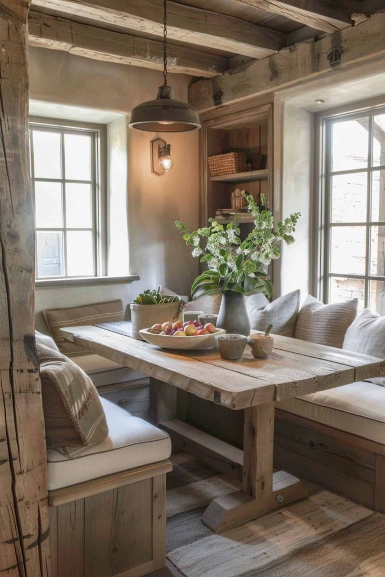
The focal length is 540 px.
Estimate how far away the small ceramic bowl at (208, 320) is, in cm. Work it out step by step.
Edges: (198, 318), (216, 320)
Actual size ≈ 9.9 cm
Size in the image = √((216 - 198)² + (320 - 318)²) = 18 px
Depth = focal length · actual size / size in the image = 540 · 9.9 / 18 = 297.0 cm
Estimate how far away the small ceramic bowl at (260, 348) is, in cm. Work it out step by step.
Edges: (247, 343), (273, 343)
Actual size ≈ 12.0 cm
Size in the image = 273 - 247 = 26 px
Depth = focal length · actual size / size in the image = 540 · 12.0 / 26 = 249.2 cm
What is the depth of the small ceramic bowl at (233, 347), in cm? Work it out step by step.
Edges: (216, 345), (246, 345)
Actual size ≈ 13.5 cm
Size in the image = 246 - 216 = 30 px
Depth = focal length · actual size / size in the image = 540 · 13.5 / 30 = 243.0 cm
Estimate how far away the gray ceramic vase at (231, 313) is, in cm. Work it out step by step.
Edges: (233, 291), (233, 334)
Actual size ≈ 22.1 cm
Size in the image = 334 - 291 = 43 px
Depth = focal length · actual size / size in the image = 540 · 22.1 / 43 = 277.5 cm
